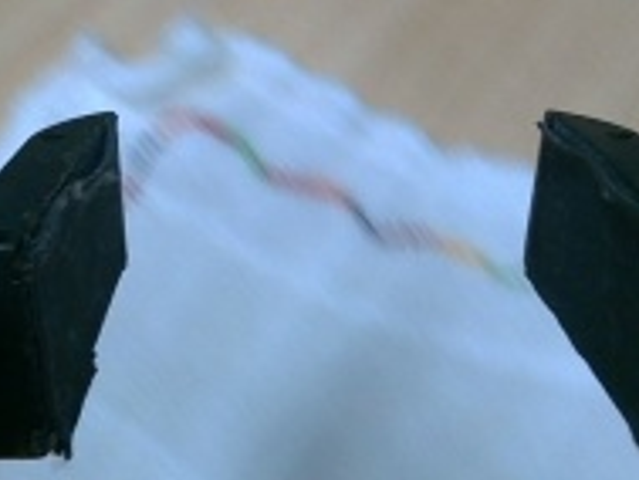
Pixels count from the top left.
Prompt: Where along the depth axis is the surface at (485, 126), counting from the camera? Tell me briefly.
Response: It's 20.3 cm away.

Prompt: I'd like the distance from the camera to the surface at (319, 417). Tell me briefly.
Response: I'd estimate 16.7 cm.

Prompt: From the camera, how far is the surface at (603, 221)? Tell me briefly.
Response: The camera is 9.2 cm from the surface at (603, 221).

Prompt: From where the camera is, is the surface at (174, 360) the more distant one compared to the surface at (522, 28)? (Y/N)
Response: N

Prompt: Depth reading at the surface at (518, 65)? Tell me briefly.
Response: 21.3 cm or so.

Prompt: the camera and the surface at (123, 42) less than 30 cm apart? (Y/N)
Response: Y

Prompt: Based on this photo, what's the distance between the surface at (319, 417) and the surface at (123, 42)? Tell me briefly.
Response: The distance is about 12.6 cm.

